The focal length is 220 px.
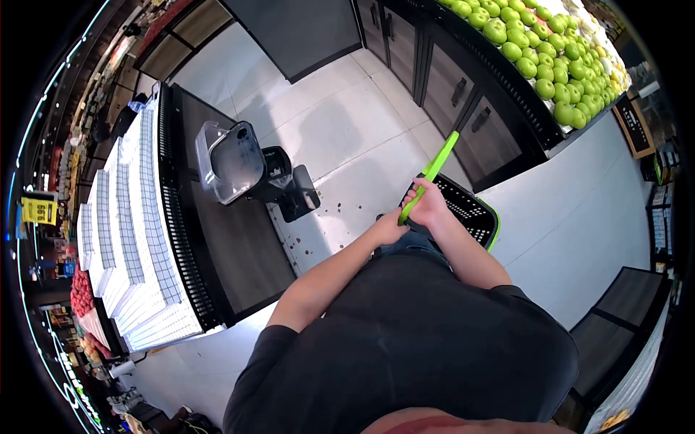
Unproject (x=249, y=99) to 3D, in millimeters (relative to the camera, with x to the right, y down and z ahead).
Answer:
(-965, -1212, 1739)

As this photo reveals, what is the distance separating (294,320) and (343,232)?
48.23 inches

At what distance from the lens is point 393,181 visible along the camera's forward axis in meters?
1.48

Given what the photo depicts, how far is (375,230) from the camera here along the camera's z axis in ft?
1.76

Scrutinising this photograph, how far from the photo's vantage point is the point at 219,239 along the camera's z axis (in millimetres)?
988

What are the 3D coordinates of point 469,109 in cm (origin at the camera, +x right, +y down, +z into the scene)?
(59.2, -57.2, 87.3)

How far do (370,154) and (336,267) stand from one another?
1277 mm

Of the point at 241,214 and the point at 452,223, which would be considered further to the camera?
the point at 241,214

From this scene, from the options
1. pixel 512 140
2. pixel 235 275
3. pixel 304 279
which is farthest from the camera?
pixel 235 275

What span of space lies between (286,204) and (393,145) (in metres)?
0.90

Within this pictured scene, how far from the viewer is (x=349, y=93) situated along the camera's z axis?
1.58m

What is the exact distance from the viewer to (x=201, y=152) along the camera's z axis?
0.69m

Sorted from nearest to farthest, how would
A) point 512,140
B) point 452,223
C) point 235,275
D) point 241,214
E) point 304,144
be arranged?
point 452,223 < point 512,140 < point 235,275 < point 241,214 < point 304,144

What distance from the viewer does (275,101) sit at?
1.69 m

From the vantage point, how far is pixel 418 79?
1155 mm

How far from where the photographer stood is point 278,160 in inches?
43.66

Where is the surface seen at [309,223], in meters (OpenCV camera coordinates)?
(-0.287, -0.007, 1.596)

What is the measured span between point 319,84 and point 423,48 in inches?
40.74

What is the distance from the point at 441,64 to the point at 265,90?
159.2cm

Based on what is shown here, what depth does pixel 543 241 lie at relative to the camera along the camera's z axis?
5.630 ft

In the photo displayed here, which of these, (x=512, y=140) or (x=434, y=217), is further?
(x=512, y=140)

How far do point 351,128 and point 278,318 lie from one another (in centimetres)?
152.7
